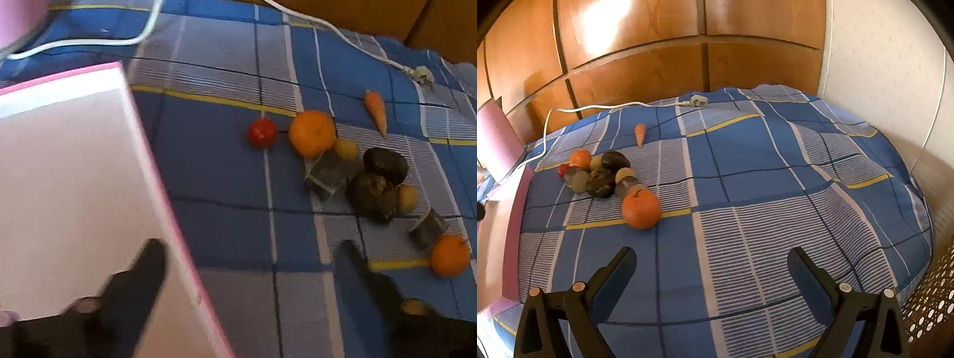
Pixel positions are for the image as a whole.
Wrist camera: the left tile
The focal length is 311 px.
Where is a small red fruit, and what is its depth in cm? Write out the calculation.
Location: (262, 132)
Endpoints: (249, 144), (274, 123)
Size in pixels = sqrt((274 - 249)^2 + (144 - 123)^2) = 33 px
Real size: about 2.8 cm
Depth = focal length * real size / size in pixels = 311 * 2.8 / 33 = 26.4 cm
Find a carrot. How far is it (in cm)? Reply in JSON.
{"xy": [376, 110], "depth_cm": 32.6}
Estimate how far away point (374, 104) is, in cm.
33.0
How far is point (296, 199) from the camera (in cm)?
24.9
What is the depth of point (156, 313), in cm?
16.6
